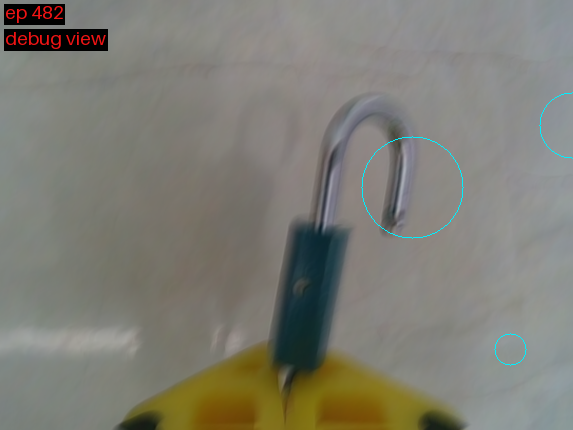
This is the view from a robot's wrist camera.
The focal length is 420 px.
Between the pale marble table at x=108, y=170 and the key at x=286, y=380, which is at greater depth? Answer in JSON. {"estimate": "pale marble table"}
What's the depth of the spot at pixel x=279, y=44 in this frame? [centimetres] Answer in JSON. {"estimate_cm": 9.9}
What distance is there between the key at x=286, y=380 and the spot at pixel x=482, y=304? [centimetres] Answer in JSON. {"estimate_cm": 9.7}
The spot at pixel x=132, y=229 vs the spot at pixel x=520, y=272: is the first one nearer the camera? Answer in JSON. {"estimate": true}
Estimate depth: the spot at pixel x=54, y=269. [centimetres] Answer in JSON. {"estimate_cm": 9.9}
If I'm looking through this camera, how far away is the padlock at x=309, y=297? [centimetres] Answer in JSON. {"estimate_cm": 6.9}
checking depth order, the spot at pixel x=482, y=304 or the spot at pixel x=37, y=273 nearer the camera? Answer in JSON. {"estimate": "spot at pixel x=37, y=273"}
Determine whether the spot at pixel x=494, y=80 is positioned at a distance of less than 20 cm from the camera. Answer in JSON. {"estimate": true}
